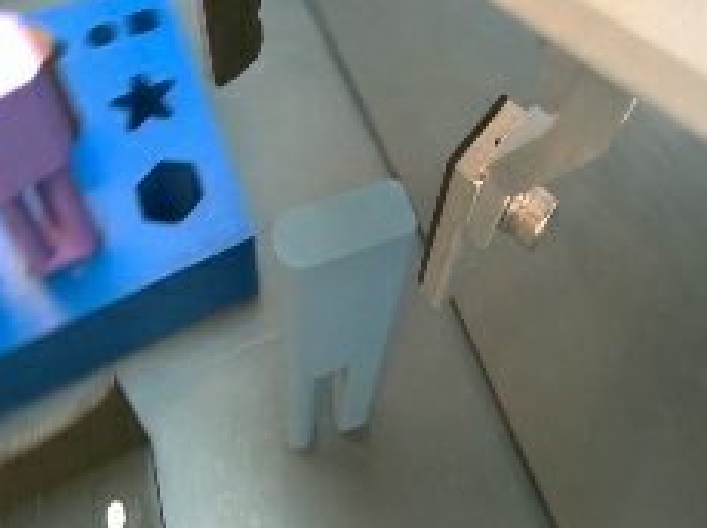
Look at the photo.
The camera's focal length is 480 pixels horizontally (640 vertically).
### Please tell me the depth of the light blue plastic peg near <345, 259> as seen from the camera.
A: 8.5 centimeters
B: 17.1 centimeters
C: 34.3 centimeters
B

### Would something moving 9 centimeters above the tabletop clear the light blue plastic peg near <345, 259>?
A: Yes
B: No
B

